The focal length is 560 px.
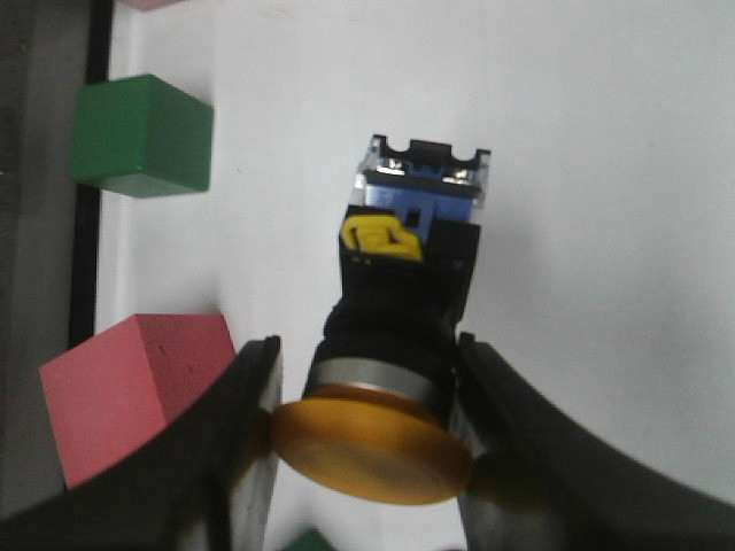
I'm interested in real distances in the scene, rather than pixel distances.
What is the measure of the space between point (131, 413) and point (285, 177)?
129 mm

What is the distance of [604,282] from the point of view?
8.78 inches

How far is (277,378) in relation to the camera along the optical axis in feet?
0.336

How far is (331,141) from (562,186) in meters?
0.111

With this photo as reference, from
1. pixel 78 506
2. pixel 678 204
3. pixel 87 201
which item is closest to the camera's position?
pixel 78 506

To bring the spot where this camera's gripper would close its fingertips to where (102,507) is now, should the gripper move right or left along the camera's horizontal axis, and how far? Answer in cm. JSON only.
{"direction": "left", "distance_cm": 2.7}

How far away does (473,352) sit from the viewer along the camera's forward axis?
4.16 inches

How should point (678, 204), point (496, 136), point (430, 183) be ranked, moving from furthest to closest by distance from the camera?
1. point (496, 136)
2. point (678, 204)
3. point (430, 183)

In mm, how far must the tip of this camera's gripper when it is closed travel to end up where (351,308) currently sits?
22

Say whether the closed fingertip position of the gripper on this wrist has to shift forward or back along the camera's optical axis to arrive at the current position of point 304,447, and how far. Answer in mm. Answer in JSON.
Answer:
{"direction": "back", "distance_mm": 18}

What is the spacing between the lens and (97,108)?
0.901 ft

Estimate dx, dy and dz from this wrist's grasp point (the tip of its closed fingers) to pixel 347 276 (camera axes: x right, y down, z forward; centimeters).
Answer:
(-0.4, -2.8, 0.8)

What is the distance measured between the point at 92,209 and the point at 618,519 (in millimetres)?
337

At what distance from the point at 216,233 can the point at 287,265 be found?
47 millimetres

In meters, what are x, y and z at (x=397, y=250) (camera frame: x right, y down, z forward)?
(0.006, 0.000, 0.116)

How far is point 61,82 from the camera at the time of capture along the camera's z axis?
311 millimetres

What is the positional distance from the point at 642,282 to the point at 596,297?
0.057 ft

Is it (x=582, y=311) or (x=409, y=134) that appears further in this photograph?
(x=409, y=134)

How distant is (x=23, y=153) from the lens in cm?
28.5

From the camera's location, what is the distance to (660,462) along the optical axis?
20.8 cm

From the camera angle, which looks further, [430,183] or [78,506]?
[430,183]

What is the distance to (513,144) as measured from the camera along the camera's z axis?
0.802ft

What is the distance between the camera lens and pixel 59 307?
0.310 metres

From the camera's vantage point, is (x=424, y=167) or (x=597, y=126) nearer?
(x=424, y=167)

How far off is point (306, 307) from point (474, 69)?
135 millimetres

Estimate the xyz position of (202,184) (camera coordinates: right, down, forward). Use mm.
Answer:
(-87, -36, 297)

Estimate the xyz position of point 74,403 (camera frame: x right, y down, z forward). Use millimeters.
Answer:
(-123, 63, 239)
